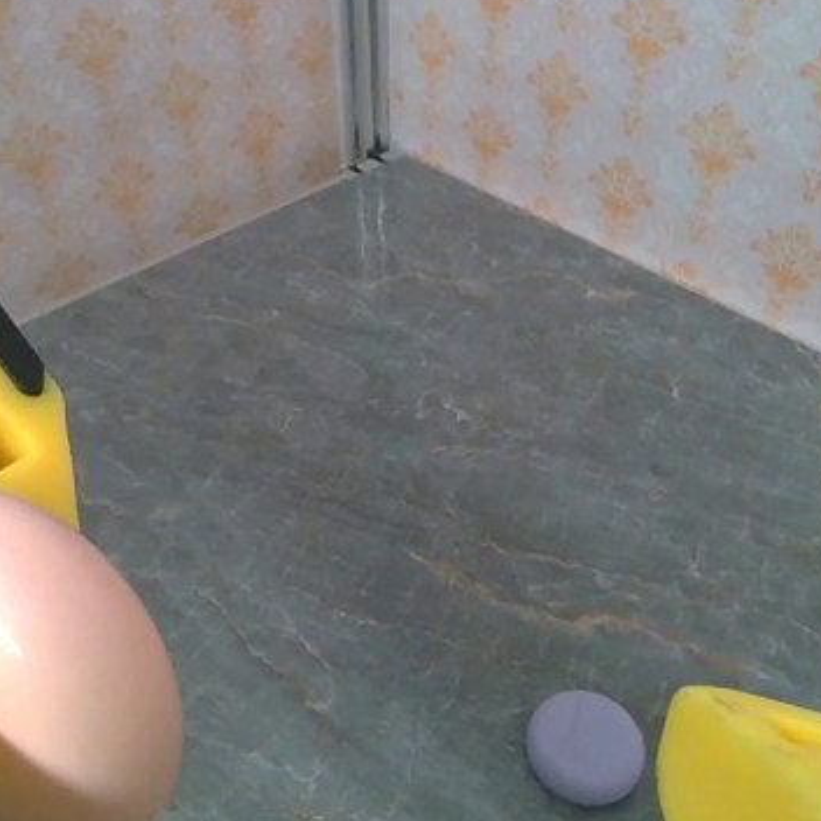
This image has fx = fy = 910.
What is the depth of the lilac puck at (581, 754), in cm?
40.5
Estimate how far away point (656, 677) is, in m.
0.43
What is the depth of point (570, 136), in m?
0.73
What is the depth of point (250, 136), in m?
0.85
